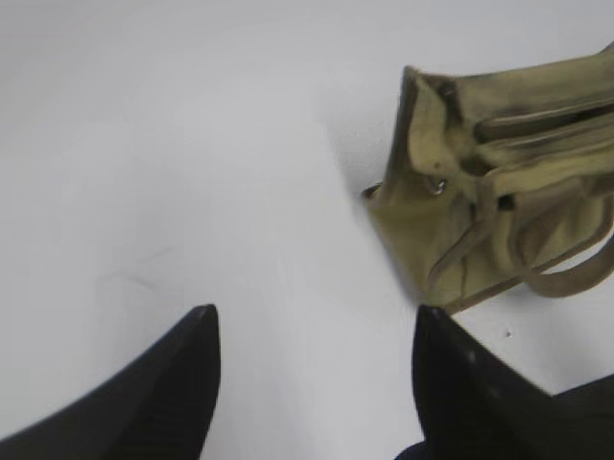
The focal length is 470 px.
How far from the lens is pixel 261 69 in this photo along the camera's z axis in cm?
59.4

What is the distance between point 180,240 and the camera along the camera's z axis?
19.20 inches

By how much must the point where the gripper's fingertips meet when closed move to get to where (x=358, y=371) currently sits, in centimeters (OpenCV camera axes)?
(4.4, 10.7, 31.0)

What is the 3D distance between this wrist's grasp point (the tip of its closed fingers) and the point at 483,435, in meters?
0.049

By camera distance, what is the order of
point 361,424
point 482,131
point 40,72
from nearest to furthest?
point 482,131 < point 361,424 < point 40,72

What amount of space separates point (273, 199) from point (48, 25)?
0.399 meters

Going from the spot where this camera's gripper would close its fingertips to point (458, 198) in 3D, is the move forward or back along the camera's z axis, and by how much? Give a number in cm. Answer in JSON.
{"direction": "forward", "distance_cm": 22.2}

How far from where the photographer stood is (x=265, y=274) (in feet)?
1.545

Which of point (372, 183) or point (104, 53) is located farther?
point (104, 53)

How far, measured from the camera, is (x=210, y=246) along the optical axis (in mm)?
485

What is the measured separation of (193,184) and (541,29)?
1.626ft

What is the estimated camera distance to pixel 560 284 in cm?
40.4

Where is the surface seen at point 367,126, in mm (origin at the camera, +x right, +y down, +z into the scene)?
(72, -104, 555)

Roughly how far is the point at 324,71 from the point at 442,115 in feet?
0.936

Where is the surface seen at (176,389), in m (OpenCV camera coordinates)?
(-0.024, 0.032, 0.086)

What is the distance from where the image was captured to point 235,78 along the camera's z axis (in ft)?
1.927

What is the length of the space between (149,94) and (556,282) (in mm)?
482

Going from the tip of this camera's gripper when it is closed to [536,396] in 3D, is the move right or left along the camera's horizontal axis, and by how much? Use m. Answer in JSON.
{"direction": "right", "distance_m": 0.035}

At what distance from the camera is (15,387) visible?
0.422m

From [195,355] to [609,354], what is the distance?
0.467 meters

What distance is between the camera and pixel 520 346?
1.447 feet

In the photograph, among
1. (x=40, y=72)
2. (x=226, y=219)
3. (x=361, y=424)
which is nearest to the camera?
(x=361, y=424)

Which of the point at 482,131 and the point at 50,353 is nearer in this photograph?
the point at 482,131

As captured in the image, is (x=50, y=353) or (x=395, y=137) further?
(x=50, y=353)

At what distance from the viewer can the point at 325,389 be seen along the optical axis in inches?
16.62

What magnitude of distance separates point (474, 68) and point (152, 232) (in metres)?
0.435

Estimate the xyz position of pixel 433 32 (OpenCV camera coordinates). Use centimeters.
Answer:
(16.6, -24.0, 62.5)
